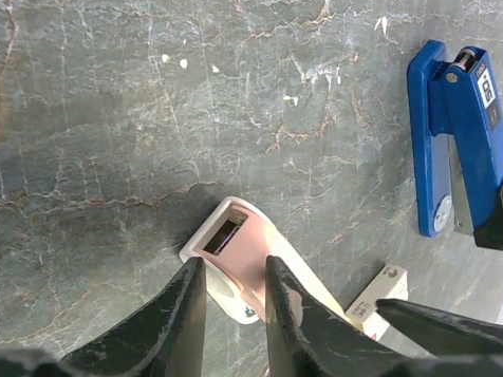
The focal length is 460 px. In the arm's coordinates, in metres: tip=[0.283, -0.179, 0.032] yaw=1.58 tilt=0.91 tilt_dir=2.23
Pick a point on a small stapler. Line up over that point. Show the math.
Small stapler: pixel (467, 182)
Where the gripper would land: (233, 266)
Error right in the image: about 0.197 m
Error up in the image: about -0.018 m, ignoring height (the point only appears above the landing spot because of the viewpoint)
Image right, in the arm's axes = (cos(yaw), sin(yaw)) = (cos(1.58), sin(1.58)) = (-0.009, 1.000)
Image up, in the arm's axes = (-sin(yaw), cos(yaw)) = (-1.000, -0.009)
Move = error right * image right + error up * image up = 0.197 * (-0.009, 1.000) + (-0.018) * (-1.000, -0.009) = (0.016, 0.197) m
New position = tip + move = (0.283, -0.179) + (0.016, 0.197) = (0.299, 0.018) m
Distance to move = sqrt(0.016^2 + 0.197^2) = 0.198 m
Lined up to begin with (within 0.02 m)? 0.198 >= 0.02, so no
